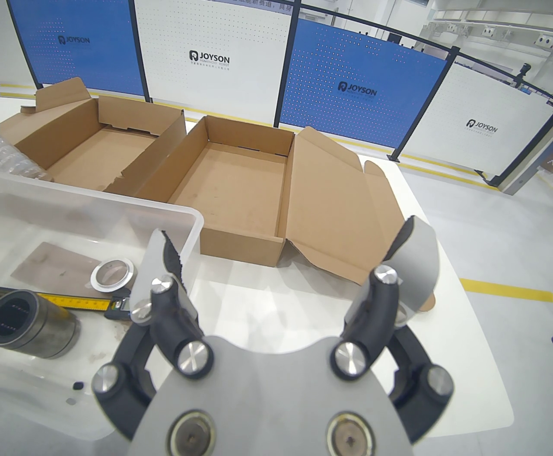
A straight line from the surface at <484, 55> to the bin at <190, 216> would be three hundred sixty-seven centimetres long.
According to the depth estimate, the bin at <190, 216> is twenty-three centimetres from the camera.
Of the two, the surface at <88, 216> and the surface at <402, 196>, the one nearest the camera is the surface at <88, 216>.
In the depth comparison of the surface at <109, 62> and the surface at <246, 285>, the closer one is the surface at <246, 285>.
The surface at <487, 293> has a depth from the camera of one hundred thirty centimetres.
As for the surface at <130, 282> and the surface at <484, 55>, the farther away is the surface at <484, 55>.
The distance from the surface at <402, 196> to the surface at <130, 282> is fifty-six centimetres.
